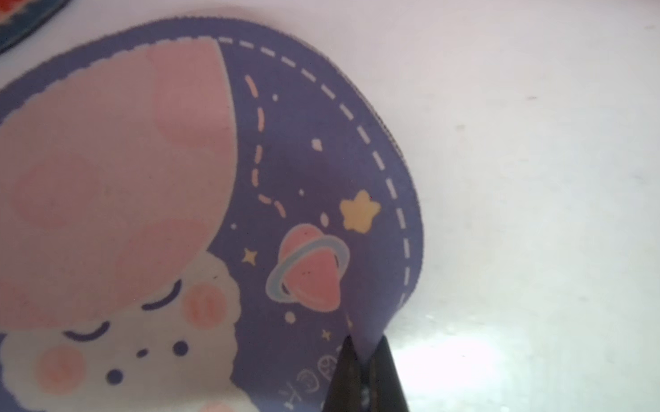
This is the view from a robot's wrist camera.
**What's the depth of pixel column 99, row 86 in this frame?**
It's roughly 4.1 inches from the lens.

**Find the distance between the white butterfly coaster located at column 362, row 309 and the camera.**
The camera can't see the white butterfly coaster from here.

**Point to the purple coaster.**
column 160, row 200

